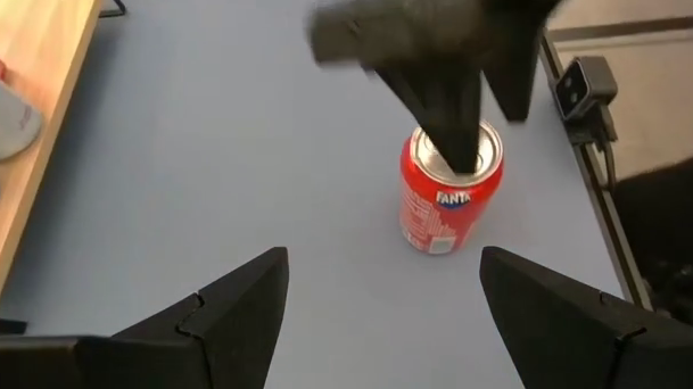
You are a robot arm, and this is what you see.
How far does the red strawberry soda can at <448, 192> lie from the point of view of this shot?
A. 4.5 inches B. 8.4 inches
B

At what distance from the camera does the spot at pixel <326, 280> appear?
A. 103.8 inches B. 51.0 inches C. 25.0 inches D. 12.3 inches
D

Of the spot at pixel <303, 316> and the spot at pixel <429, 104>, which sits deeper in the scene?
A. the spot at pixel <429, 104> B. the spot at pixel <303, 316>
B

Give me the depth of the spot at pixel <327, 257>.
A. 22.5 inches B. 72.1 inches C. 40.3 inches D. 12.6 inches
D

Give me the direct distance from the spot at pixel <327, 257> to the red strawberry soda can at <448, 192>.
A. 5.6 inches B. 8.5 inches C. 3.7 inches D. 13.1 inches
A

